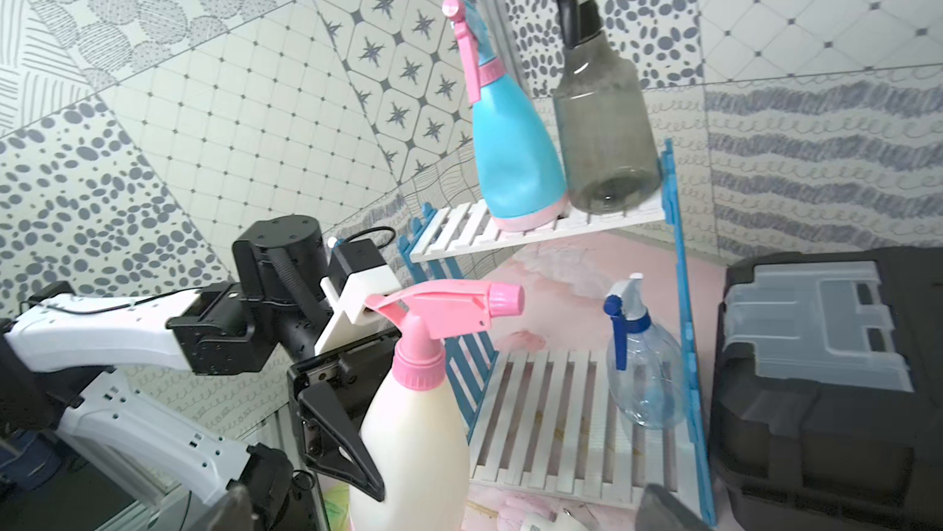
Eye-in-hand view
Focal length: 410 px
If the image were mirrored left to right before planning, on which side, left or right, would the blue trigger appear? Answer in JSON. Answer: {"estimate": "left"}
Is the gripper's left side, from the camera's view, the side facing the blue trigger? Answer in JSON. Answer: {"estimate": "no"}
